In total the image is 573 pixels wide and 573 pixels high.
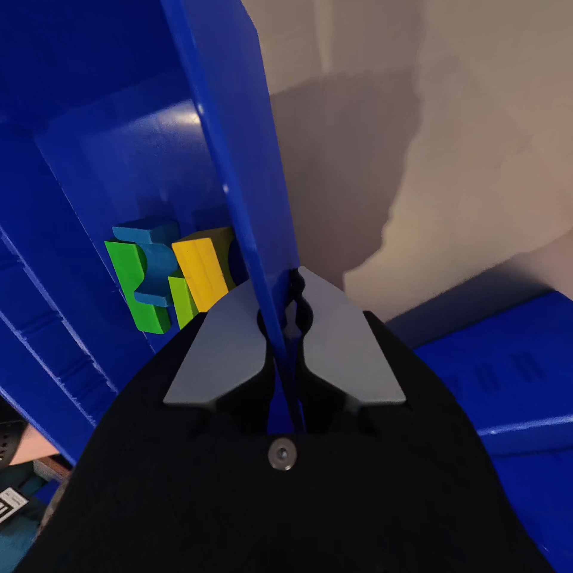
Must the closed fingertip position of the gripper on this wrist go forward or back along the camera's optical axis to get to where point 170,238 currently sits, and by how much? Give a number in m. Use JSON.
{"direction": "forward", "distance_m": 0.026}

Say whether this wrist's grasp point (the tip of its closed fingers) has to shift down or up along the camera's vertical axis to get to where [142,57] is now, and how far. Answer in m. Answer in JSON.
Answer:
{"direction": "up", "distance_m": 0.117}

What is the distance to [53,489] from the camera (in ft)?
5.00

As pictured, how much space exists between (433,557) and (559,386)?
0.518 feet

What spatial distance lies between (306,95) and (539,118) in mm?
143

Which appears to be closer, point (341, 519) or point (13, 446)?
point (341, 519)

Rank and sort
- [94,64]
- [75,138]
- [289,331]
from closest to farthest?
[289,331], [94,64], [75,138]

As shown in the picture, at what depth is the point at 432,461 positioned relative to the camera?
0.172 feet

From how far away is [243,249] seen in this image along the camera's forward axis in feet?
0.24

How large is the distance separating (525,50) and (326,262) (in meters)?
0.17

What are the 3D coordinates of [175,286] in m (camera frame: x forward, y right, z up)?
(0.166, -0.077, 0.000)

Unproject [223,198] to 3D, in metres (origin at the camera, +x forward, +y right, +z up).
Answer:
(0.163, -0.042, 0.060)

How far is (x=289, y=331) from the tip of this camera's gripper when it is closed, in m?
0.05

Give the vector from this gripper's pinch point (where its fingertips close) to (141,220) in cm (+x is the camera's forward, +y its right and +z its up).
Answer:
(3.0, -10.5, 4.1)

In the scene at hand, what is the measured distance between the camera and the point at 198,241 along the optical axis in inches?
5.65

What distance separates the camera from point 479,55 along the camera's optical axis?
0.14 meters

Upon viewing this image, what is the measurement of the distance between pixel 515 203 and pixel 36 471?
2.95 meters

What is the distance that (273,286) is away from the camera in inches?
3.47

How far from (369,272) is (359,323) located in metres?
0.14

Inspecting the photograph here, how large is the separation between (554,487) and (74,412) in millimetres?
456

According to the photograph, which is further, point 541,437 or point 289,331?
point 541,437

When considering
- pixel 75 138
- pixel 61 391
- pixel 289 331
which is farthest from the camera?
pixel 61 391

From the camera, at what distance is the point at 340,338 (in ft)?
0.28

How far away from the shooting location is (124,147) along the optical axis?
6.43 inches

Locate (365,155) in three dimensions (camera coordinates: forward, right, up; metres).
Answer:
(0.177, 0.058, 0.097)

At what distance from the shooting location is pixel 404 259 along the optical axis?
0.21 meters

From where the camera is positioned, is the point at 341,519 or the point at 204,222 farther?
the point at 204,222
